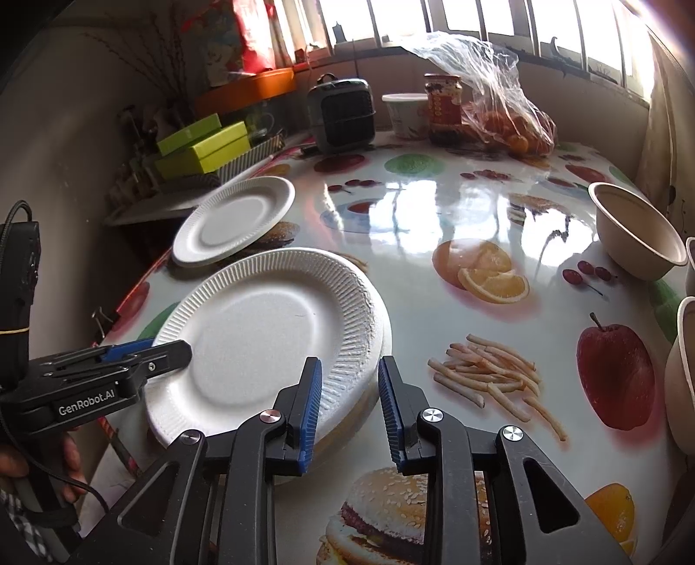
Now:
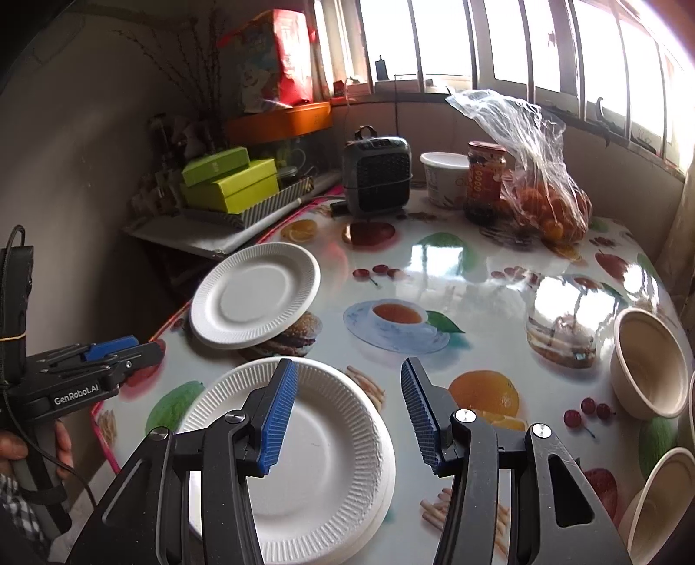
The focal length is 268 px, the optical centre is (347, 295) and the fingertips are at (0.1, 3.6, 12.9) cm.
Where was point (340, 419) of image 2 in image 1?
[323, 286]
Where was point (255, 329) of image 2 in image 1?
[234, 243]
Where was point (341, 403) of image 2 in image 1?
[327, 275]
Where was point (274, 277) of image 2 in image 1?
[252, 204]
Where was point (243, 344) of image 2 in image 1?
[222, 256]
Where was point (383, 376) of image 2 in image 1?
[363, 252]
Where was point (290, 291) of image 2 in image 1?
[267, 210]
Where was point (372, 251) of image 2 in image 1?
[343, 173]
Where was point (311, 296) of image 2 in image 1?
[286, 207]
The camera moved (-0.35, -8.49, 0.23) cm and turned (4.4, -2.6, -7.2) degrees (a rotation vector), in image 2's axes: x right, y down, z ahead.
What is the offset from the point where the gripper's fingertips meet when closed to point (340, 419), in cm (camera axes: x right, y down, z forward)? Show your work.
Match in image 1: (323, 286)
Lens distortion: too large to triangulate
Depth by eye ≈ 18.7 cm
Right of the camera ≈ -0.5 cm
Down from the camera ≈ 9.4 cm
Offset = (right, down, depth) - fingertips = (-0.5, 9.4, 18.7) - (0.1, 3.6, 12.9) = (-0.6, 5.8, 5.8) cm
Would the fingertips close on that exact spot? no
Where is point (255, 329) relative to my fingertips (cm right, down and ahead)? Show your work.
Match in image 1: (234, 243)
Lens distortion: too large to triangulate
Depth by eye ≈ 27.1 cm
Right of the camera ≈ -9.7 cm
Down from the camera ≈ 3.6 cm
Offset = (right, down, depth) - fingertips = (-9.7, 3.6, 27.1) - (0.1, 3.6, 12.9) = (-9.8, 0.0, 14.2) cm
Would the fingertips close on that exact spot? no
